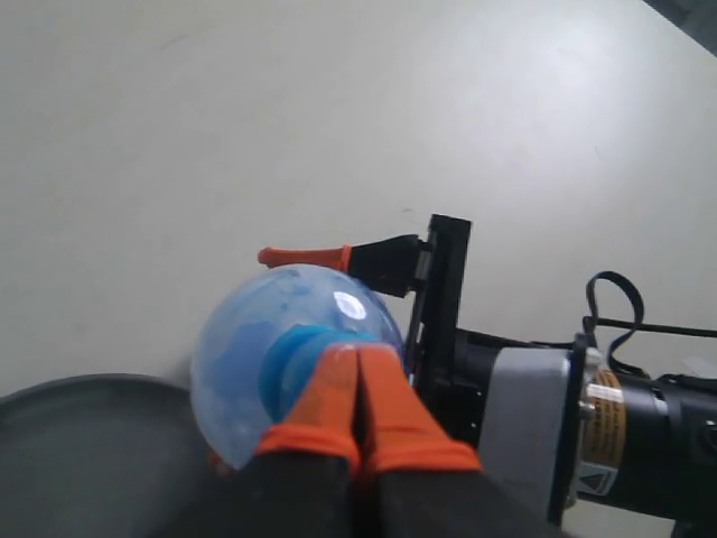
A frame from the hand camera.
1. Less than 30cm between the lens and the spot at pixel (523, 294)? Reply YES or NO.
NO
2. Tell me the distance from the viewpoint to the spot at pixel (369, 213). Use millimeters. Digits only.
445
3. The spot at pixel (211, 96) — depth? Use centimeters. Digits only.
45.1
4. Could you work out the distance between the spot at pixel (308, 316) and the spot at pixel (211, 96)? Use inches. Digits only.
12.2
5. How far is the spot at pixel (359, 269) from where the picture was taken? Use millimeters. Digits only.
245
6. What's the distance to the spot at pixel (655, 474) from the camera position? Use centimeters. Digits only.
21.7
